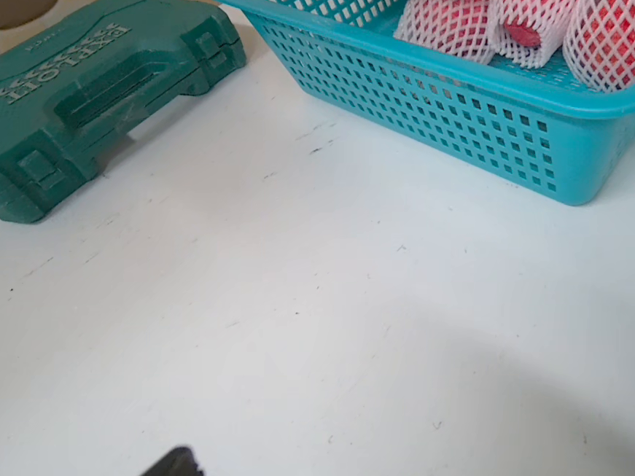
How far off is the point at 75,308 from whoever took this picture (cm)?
Estimated at 37.2 centimeters.

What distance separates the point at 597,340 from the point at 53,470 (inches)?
They're about 11.2 inches apart.

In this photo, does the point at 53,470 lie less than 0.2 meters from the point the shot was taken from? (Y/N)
N

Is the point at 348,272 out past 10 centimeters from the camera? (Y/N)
Y

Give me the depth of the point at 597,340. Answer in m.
Looks like 0.226 meters.

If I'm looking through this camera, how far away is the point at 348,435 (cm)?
24.8 centimeters or so.

